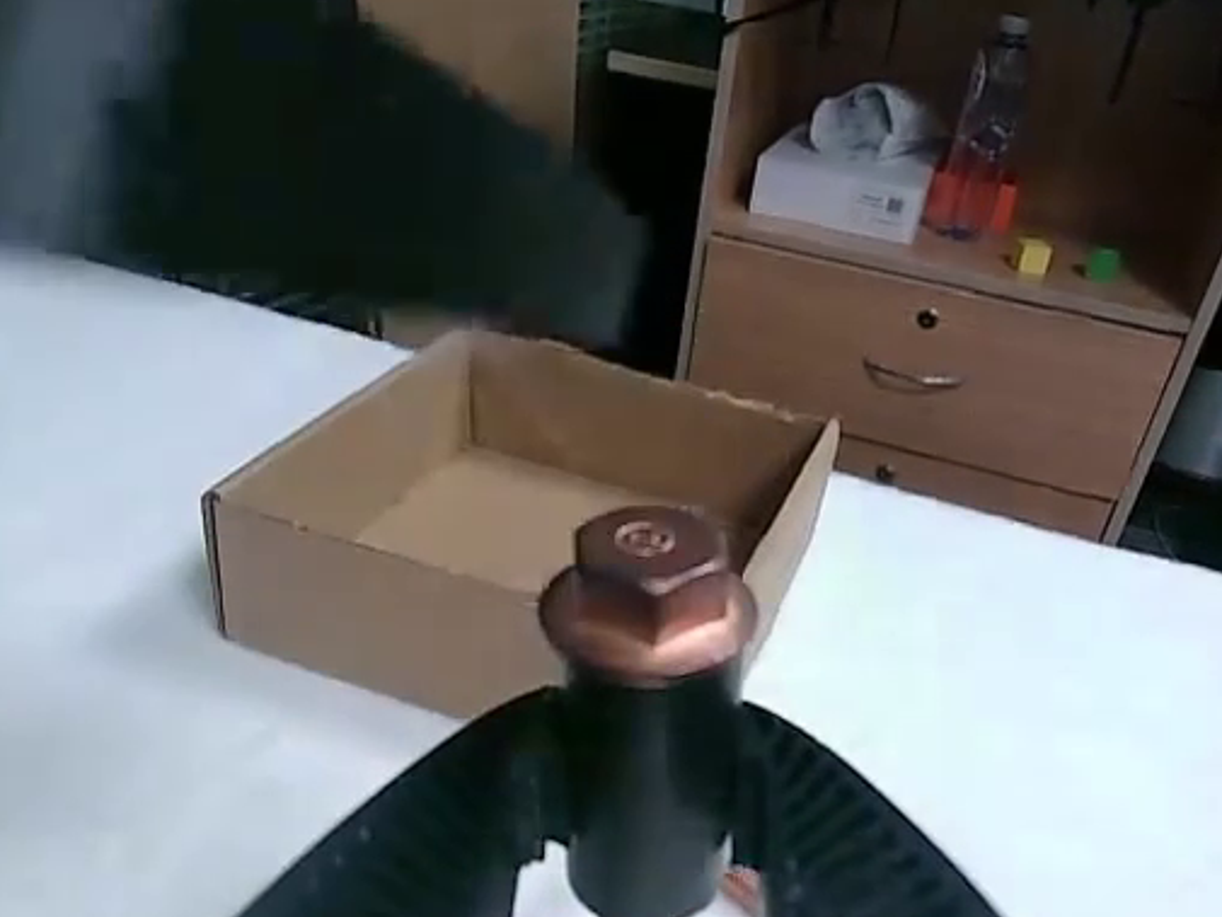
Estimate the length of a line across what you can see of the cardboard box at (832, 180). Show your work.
Actual size ~ 18.4 cm
Opposite edges: (759, 165), (922, 200)
Size in pixels = sqrt((922 - 759)**2 + (200 - 165)**2) = 167 px
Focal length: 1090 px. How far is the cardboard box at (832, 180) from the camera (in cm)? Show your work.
Distance from the camera = focal length * actual size / size in pixels = 1090 * 18.4 / 167 = 120.1 cm
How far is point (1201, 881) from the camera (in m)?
0.300
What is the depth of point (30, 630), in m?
0.324
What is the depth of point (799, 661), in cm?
36.4
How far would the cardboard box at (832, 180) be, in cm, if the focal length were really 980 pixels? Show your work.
Distance from the camera = focal length * actual size / size in pixels = 980 * 18.4 / 167 = 108.0 cm
